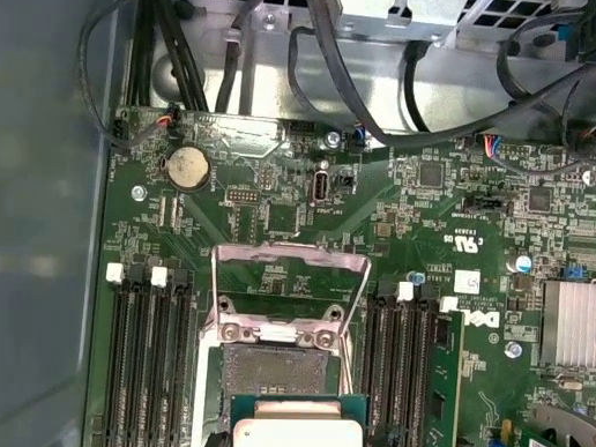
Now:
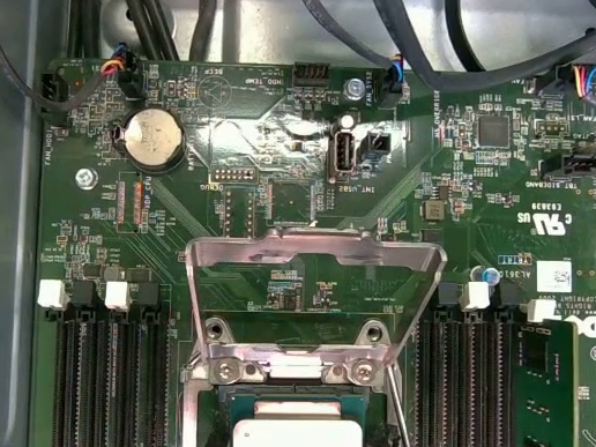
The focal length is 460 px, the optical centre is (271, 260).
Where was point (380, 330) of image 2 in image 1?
[339, 312]
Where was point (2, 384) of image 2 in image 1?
[77, 332]
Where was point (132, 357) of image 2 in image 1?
[164, 320]
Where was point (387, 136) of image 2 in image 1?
[352, 176]
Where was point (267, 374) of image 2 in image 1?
[258, 337]
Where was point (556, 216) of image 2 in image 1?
[471, 239]
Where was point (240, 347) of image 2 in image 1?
[240, 317]
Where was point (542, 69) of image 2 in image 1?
[467, 134]
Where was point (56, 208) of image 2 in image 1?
[115, 212]
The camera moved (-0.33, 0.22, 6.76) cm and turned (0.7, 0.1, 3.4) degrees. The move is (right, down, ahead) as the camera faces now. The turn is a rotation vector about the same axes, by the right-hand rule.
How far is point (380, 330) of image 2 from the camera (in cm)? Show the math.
In image 1: (339, 312)
Lens distortion: small
With the camera's turn undone = (339, 312) rotated by (-0.7, -0.1, -3.4) degrees = (341, 314)
Disparity in x = 341 - 380 = -39 px
Pixels from centre = 341 - 271 = 70 px
Depth = (focal length * move right - pixels from centre * move ahead) / disparity = (460 * (-0.33) - 70 * 6.76) / (-39) = (-151.8 - 473.2) / (-39) = -625 / (-39) = 16.0 cm
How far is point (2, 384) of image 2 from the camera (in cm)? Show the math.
In image 1: (77, 332)
Lens distortion: small
With the camera's turn undone = (77, 332) rotated by (-0.7, -0.1, -3.4) degrees = (80, 349)
Disparity in x = 80 - 2 = 78 px
Pixels from centre = 80 - 271 = -191 px
Depth = (focal length * move right - pixels from centre * move ahead) / disparity = (460 * (-0.33) - (-191) * 6.76) / 78 = (-151.8 - (-1291.16)) / 78 = 1139.36 / 78 = 14.6 cm
